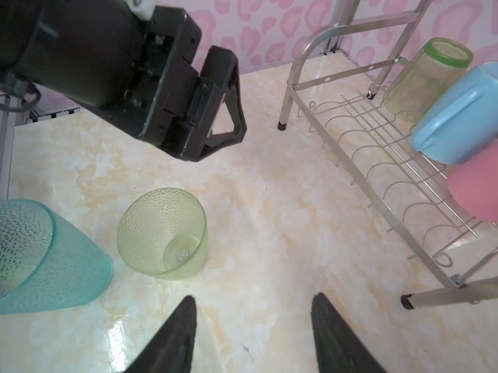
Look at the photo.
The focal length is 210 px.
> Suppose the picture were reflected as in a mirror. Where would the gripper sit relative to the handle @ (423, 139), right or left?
right
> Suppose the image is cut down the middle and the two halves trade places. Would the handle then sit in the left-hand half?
yes
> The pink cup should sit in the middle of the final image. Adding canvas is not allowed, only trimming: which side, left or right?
left
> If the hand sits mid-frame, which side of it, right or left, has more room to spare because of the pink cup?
left
